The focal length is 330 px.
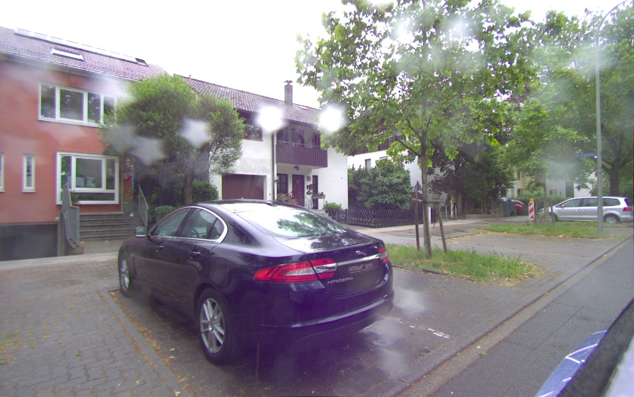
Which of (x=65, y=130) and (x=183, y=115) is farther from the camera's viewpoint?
(x=65, y=130)

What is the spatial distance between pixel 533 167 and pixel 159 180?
52.7ft

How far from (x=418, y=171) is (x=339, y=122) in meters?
24.1

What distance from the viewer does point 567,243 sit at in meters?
10.7

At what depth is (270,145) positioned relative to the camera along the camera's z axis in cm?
1719

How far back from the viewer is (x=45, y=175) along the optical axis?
13.2 metres

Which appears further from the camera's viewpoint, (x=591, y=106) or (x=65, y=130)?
(x=591, y=106)

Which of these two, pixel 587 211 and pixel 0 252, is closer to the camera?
pixel 0 252

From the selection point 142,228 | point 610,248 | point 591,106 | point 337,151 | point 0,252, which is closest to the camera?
point 142,228

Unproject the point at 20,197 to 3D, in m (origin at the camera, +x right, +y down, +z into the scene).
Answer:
(-11.29, 0.10, 12.66)

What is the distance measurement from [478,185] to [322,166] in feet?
41.8

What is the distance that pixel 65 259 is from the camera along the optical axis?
7.67m

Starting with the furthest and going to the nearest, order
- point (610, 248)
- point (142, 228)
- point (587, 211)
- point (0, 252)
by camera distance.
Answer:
point (587, 211), point (0, 252), point (610, 248), point (142, 228)

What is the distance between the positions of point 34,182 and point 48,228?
188cm

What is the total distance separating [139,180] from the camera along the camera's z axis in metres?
13.2

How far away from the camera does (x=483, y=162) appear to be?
2546 cm

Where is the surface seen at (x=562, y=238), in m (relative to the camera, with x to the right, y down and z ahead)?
(9.31, 1.56, 12.21)

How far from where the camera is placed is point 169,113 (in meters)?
10.6

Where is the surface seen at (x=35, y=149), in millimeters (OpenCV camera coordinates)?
(-10998, -1736, 12987)

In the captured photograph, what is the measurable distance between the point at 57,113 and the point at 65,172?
4960mm

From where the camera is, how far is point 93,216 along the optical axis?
470 inches

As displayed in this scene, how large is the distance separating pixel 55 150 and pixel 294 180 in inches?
452

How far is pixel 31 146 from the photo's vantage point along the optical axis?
12.9 m
